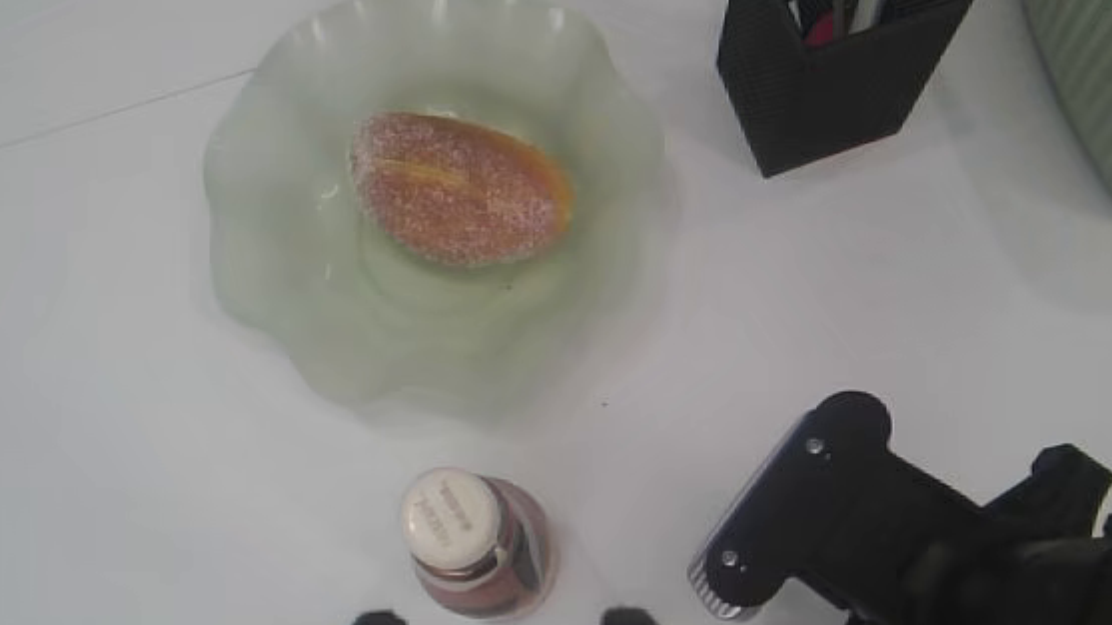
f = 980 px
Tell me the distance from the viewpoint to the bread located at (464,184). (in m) Somewhere near 0.448 m.
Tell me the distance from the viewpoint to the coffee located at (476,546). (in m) Somewhere near 0.309 m.
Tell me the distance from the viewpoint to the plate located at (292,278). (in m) Somewhere near 0.485 m.
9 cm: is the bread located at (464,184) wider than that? no
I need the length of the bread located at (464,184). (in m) 0.106 m, roughly.
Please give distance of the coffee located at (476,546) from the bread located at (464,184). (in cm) Estimated: 20.3 cm.
